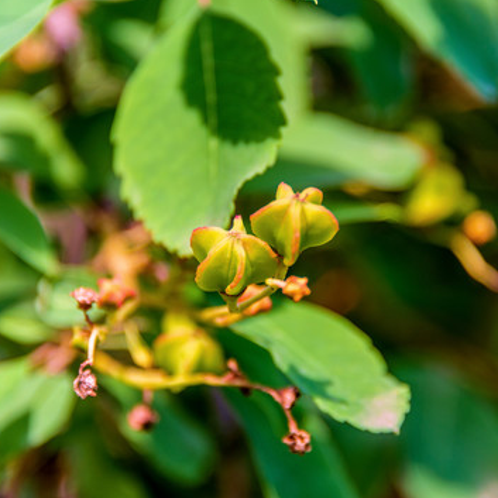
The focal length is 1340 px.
Which is farther from the spot the photo was taken from, the spot at (x=105, y=193) or the spot at (x=107, y=302)?
Answer:
spot at (x=105, y=193)
I need to know: is the green leaf at (x=195, y=126) nearer the camera than the spot at (x=285, y=169) is? (Y/N)
Answer:
Y.
Can you tell how far the green fruit capsule at (x=232, y=258) is from the camera (centimetres)? Leave out the unit.
Answer:
11.2
